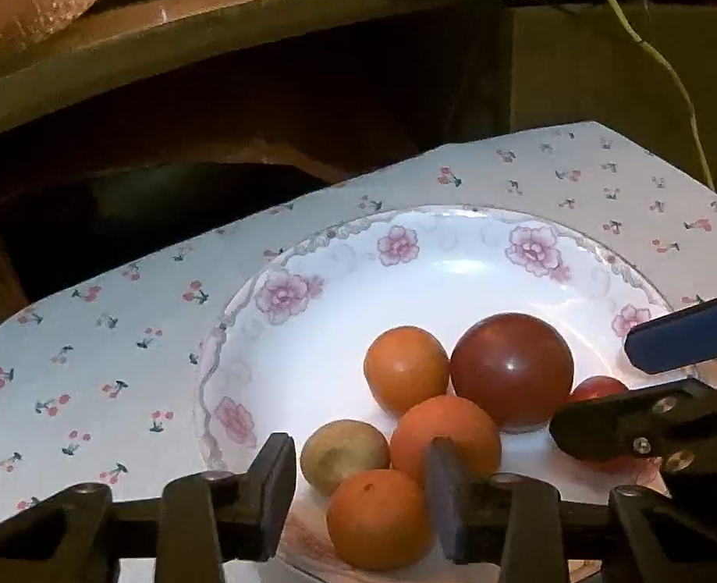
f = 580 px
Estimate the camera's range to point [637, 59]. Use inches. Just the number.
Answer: 14.7
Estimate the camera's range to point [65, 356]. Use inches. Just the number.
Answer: 10.1
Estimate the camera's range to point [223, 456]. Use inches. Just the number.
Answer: 6.9
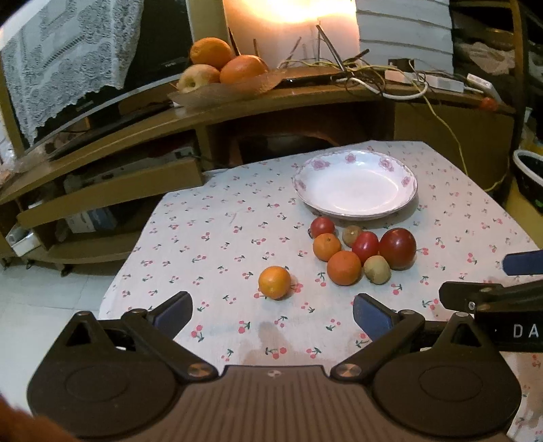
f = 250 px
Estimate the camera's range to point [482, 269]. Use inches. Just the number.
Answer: 8.3
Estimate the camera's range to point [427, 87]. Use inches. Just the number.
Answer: 16.3
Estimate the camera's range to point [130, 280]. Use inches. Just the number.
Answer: 11.2
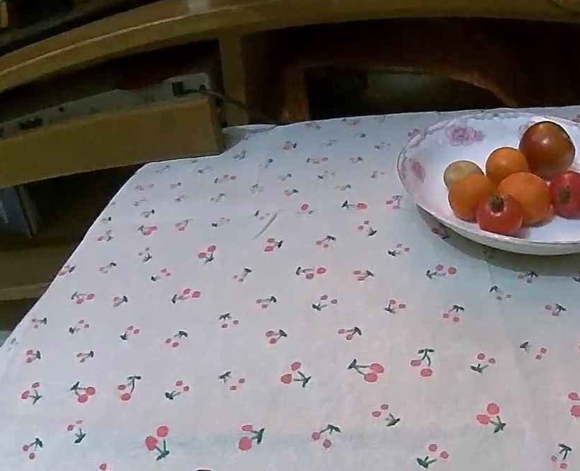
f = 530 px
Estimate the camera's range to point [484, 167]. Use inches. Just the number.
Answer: 14.9
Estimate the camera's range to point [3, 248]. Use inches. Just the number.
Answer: 27.9
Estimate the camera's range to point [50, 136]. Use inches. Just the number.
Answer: 20.1
